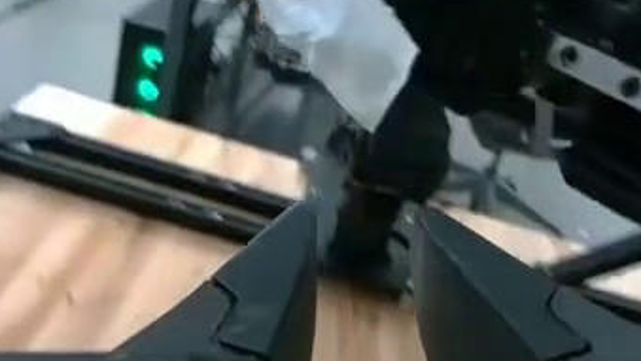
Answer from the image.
camera range to the spot at pixel (520, 280) (inches): 3.0
distance from the spot at pixel (420, 46) to the spot at pixel (520, 280) (inches): 4.8
foreground pick, the spot at pixel (193, 97) vs the spot at pixel (634, 4): spot at pixel (634, 4)
d_depth(the spot at pixel (420, 46), the spot at pixel (464, 346)) (inches): 4.1
the spot at pixel (10, 186) depth estimate (inches): 22.2
distance camera to the spot at pixel (121, 152) (inches): 24.8
